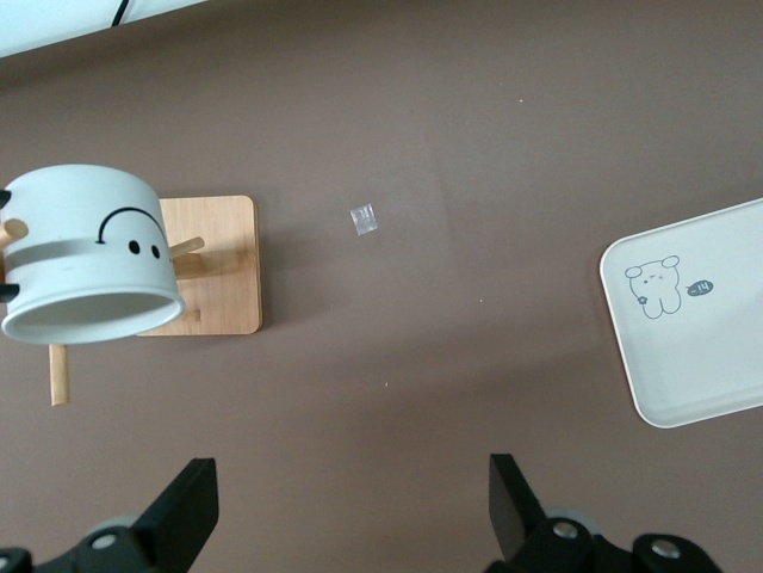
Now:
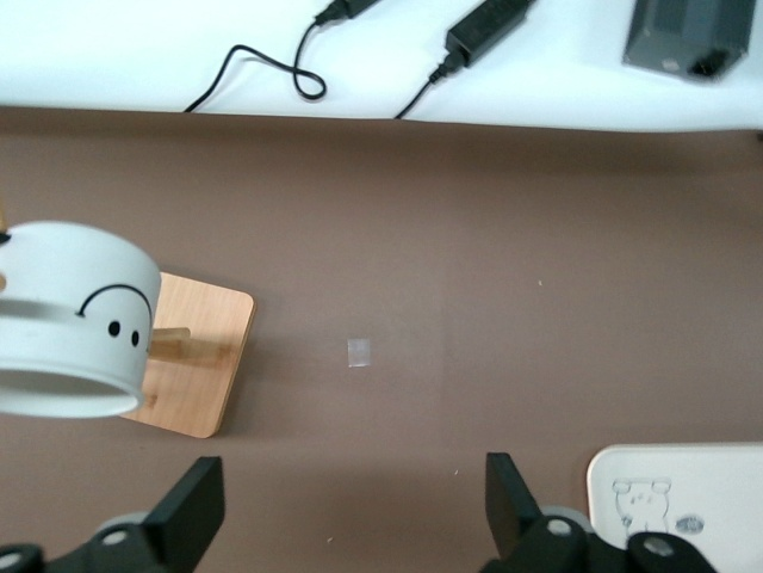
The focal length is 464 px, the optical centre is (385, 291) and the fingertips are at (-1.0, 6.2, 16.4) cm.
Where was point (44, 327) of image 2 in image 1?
[76, 260]
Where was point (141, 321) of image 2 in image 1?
[154, 236]
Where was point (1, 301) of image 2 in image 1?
[31, 248]
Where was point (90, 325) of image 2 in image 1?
[112, 249]
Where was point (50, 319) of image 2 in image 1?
[78, 252]
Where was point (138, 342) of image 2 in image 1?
[159, 254]
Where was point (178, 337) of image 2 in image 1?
[195, 249]
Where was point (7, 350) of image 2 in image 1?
[56, 285]
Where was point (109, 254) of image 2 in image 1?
[102, 184]
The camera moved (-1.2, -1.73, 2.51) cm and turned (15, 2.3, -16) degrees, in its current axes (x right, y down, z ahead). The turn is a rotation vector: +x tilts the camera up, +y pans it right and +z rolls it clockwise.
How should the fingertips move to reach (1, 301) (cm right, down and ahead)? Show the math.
Same point in image 1: (31, 248)
Lens distortion: small
With the camera's turn undone = (31, 248) rotated by (-15, -2.3, 16) degrees = (17, 268)
Disparity in y = 268 - 301 = -33 px
Pixels from centre = 268 - 291 = -23 px
Depth = (focal length × move down - pixels from centre × move ahead) / disparity = (464 × (-1.73) - (-23) × 2.51) / (-33) = (-802.72 - (-57.73)) / (-33) = -744.99 / (-33) = 22.6 cm
Right of the camera ≈ -18.9 cm
Down from the camera ≈ 0.5 cm
From the fingertips = (right, down, depth) - fingertips = (-18.9, 0.5, 22.6) - (-1.0, 6.2, 16.4) = (-17.9, -5.7, 6.2) cm
Would closing now pinch that exact spot? no
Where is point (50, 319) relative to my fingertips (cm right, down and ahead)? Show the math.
Same point in image 1: (78, 252)
Lens distortion: small
With the camera's turn undone = (78, 252) rotated by (-15, -2.3, 16) degrees = (61, 285)
Disparity in y = 285 - 319 = -34 px
Pixels from centre = 285 - 291 = -6 px
Depth = (focal length × move down - pixels from centre × move ahead) / disparity = (464 × (-1.73) - (-6) × 2.51) / (-34) = (-802.72 - (-15.06)) / (-34) = -787.66 / (-34) = 23.2 cm
Right of the camera ≈ -17.0 cm
Down from the camera ≈ 1.4 cm
From the fingertips = (right, down, depth) - fingertips = (-17.0, 1.4, 23.2) - (-1.0, 6.2, 16.4) = (-16.0, -4.8, 6.8) cm
Would closing now pinch that exact spot? no
